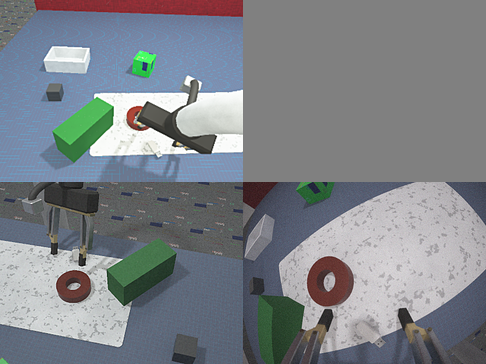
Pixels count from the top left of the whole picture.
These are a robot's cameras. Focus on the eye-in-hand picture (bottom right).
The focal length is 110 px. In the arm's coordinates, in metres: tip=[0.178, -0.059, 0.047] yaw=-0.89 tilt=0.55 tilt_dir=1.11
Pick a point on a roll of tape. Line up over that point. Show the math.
Roll of tape: pixel (340, 285)
Going straight down, the gripper lands at: (368, 311)
Offset right in the image ≈ -0.033 m
Offset up in the image ≈ 0.036 m
Image right, in the arm's axes = (cos(yaw), sin(yaw)) = (cos(-0.89), sin(-0.89)) = (0.629, -0.777)
Image up, in the arm's axes = (-sin(yaw), cos(yaw)) = (0.777, 0.629)
Move = offset right × image right + offset up × image up = -0.033 × (0.629, -0.777) + 0.036 × (0.777, 0.629) = (0.007, 0.048) m
New position = tip + move = (0.178, -0.059) + (0.007, 0.048) = (0.185, -0.011) m
Distance to move = √(0.007² + 0.048²) = 0.049 m
Already lined up (within 0.02 m)? 0.049 ≥ 0.02, so no
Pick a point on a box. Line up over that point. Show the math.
Box: pixel (315, 191)
Going straight down, the gripper lands at: (368, 311)
Offset right in the image ≈ -0.108 m
Offset up in the image ≈ 0.240 m
Image right, in the arm's axes = (cos(yaw), sin(yaw)) = (cos(-0.89), sin(-0.89)) = (0.629, -0.777)
Image up, in the arm's axes = (-sin(yaw), cos(yaw)) = (0.777, 0.629)
Move = offset right × image right + offset up × image up = -0.108 × (0.629, -0.777) + 0.240 × (0.777, 0.629) = (0.119, 0.235) m
New position = tip + move = (0.178, -0.059) + (0.119, 0.235) = (0.297, 0.176) m
Distance to move = √(0.119² + 0.235²) = 0.263 m
Already lined up (within 0.02 m)? 0.263 ≥ 0.02, so no
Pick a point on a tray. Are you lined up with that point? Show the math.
Tray: pixel (261, 239)
Going straight down, the gripper lands at: (368, 311)
Offset right in the image ≈ -0.306 m
Offset up in the image ≈ 0.167 m
Image right, in the arm's axes = (cos(yaw), sin(yaw)) = (cos(-0.89), sin(-0.89)) = (0.629, -0.777)
Image up, in the arm's axes = (-sin(yaw), cos(yaw)) = (0.777, 0.629)
Move = offset right × image right + offset up × image up = -0.306 × (0.629, -0.777) + 0.167 × (0.777, 0.629) = (-0.063, 0.343) m
New position = tip + move = (0.178, -0.059) + (-0.063, 0.343) = (0.115, 0.284) m
Distance to move = √((-0.063)² + 0.343²) = 0.349 m
Lined up (within 0.02 m)? 0.349 ≥ 0.02, so no
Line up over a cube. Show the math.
Cube: pixel (256, 286)
Going straight down, the gripper lands at: (368, 311)
Offset right in the image ≈ -0.294 m
Offset up in the image ≈ 0.031 m
Image right, in the arm's axes = (cos(yaw), sin(yaw)) = (cos(-0.89), sin(-0.89)) = (0.629, -0.777)
Image up, in the arm's axes = (-sin(yaw), cos(yaw)) = (0.777, 0.629)
Move = offset right × image right + offset up × image up = -0.294 × (0.629, -0.777) + 0.031 × (0.777, 0.629) = (-0.161, 0.248) m
New position = tip + move = (0.178, -0.059) + (-0.161, 0.248) = (0.017, 0.189) m
Distance to move = √((-0.161)² + 0.248²) = 0.296 m
Already lined up (within 0.02 m)? 0.296 ≥ 0.02, so no
